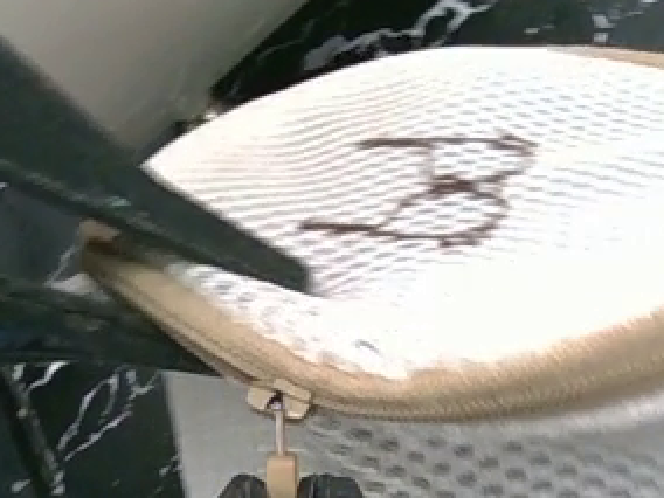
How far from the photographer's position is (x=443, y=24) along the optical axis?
39.8cm

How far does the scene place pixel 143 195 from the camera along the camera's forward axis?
0.489 feet

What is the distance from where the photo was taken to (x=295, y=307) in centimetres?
15.6

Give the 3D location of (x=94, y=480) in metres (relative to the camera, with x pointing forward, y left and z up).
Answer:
(0.380, 0.090, -0.088)

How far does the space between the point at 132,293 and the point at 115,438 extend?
24.0cm

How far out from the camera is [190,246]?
0.507ft

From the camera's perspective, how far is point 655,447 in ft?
0.490

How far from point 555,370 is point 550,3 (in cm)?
26.5

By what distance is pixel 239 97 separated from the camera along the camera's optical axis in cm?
43.3

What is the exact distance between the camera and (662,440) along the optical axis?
5.86 inches

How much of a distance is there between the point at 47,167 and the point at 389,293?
5.4cm

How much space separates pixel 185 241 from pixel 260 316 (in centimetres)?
1.6

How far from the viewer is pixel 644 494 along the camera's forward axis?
0.153 meters

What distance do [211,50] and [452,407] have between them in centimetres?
24.6

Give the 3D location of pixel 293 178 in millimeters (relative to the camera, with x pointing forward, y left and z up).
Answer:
(199, 7, 13)

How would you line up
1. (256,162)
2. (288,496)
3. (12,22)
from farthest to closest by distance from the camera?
(12,22), (256,162), (288,496)

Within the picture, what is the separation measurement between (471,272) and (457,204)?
0.023 meters

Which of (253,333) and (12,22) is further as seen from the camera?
(12,22)

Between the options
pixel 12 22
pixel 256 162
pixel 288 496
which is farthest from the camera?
pixel 12 22

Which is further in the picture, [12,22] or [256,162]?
[12,22]

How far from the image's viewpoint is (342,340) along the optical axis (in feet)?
0.478

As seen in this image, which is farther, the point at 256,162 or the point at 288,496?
the point at 256,162

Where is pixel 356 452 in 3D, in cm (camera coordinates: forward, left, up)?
(14.2, -0.4, -2.9)
